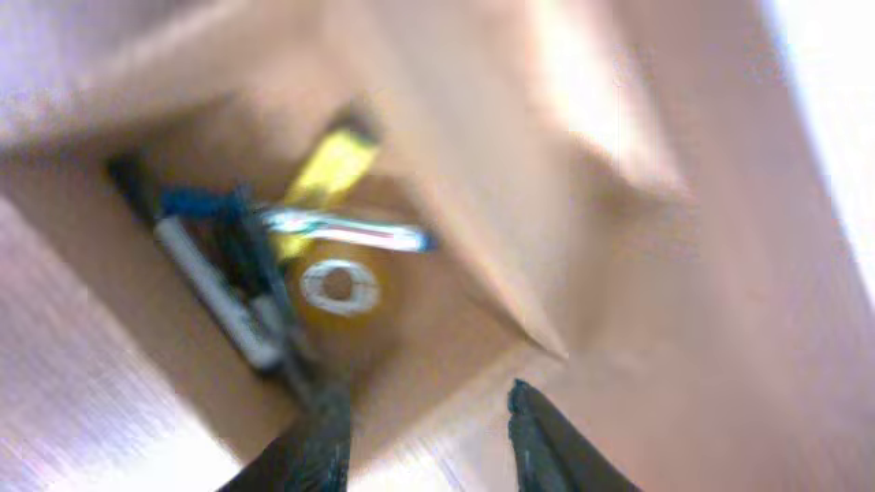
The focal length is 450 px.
Right now, the yellow marker at pixel (326, 174) is 21.8 cm from the gripper tips.
Lining my fingers up with the silvery pen at pixel (342, 228) takes a sideways move of 6.2 cm left.
Centering the tool tip on the tape roll at pixel (337, 286) calls for a sideways translation of 6.6 cm left.
The gap from the gripper tips to the dark pen at pixel (219, 279) is around 20.5 cm.
Ignoring sideways offset, the silvery pen at pixel (342, 228) is ahead of the fingertips along the gripper's pointing direction by 19.9 cm.
The approach-axis offset between the TCP and the tape roll at pixel (337, 286) is 18.7 cm.
